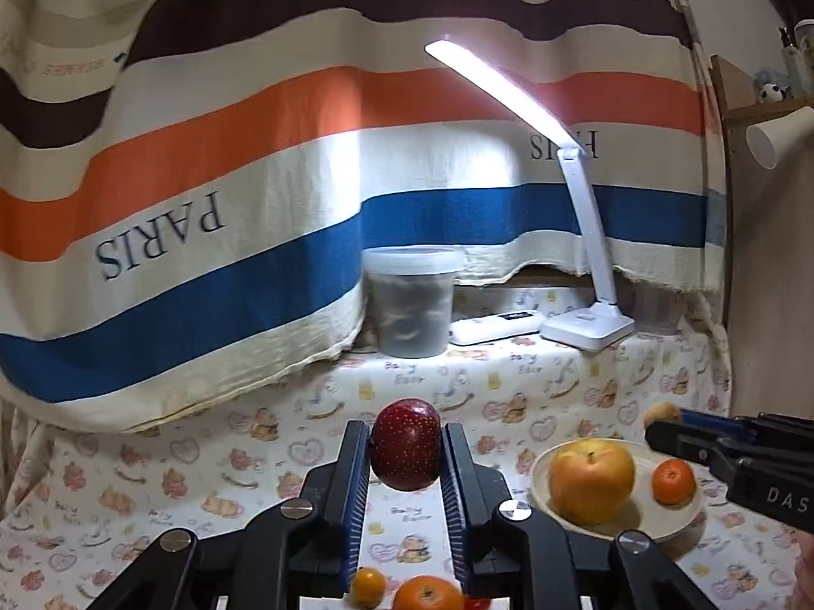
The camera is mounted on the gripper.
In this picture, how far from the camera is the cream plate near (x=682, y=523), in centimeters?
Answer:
28.1 cm
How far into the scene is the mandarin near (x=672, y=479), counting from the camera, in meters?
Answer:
0.320 m
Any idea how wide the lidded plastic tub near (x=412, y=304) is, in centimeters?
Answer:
8.5 cm
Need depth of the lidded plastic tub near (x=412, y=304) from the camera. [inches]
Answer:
15.4 in
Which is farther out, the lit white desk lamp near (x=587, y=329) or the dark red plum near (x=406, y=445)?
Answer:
The lit white desk lamp
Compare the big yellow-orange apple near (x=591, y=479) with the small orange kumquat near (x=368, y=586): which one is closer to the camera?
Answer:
The small orange kumquat
